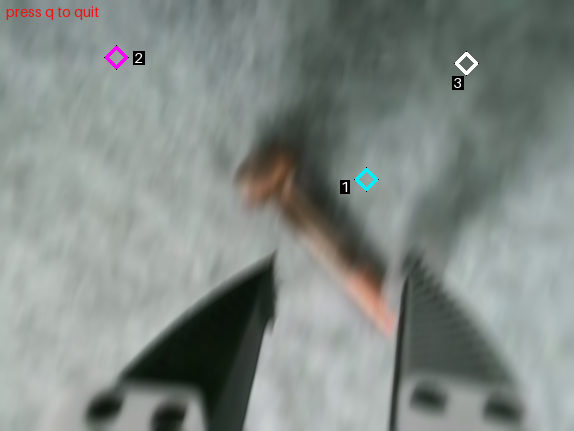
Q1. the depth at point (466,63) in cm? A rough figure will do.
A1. 11 cm.

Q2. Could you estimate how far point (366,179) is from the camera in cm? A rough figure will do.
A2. 12 cm.

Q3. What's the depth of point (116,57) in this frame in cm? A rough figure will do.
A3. 11 cm.

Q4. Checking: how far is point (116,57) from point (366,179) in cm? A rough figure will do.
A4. 8 cm.

